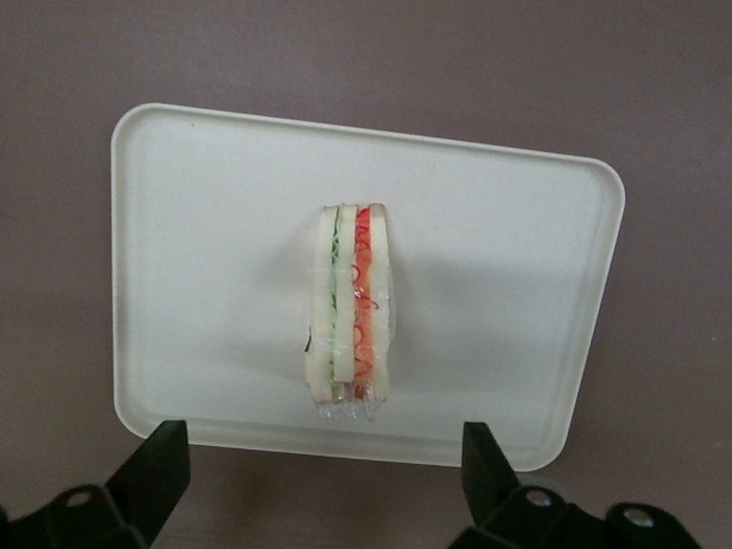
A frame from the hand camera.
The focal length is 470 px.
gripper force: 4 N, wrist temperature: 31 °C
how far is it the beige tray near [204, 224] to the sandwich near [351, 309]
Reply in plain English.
Close to 5.4 inches.

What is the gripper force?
The gripper force is 4 N.

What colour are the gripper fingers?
Black

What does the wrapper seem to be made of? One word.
Plastic

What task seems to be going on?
The robot seems to be picking up or placing a wrapped sandwich on a tray.

